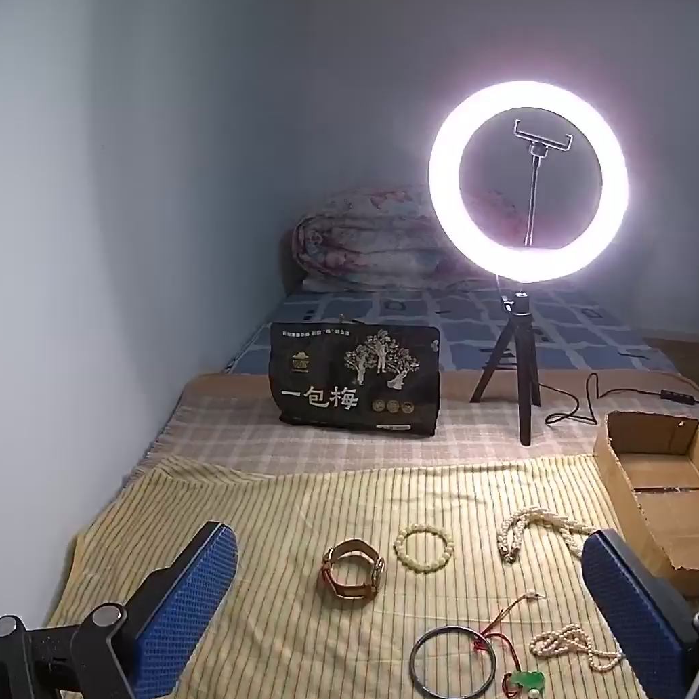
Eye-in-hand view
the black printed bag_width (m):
0.145
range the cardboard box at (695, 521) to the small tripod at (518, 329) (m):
0.344
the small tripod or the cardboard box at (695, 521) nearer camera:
cardboard box
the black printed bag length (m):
0.238
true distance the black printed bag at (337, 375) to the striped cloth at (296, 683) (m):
0.392
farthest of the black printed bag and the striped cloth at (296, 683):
black printed bag
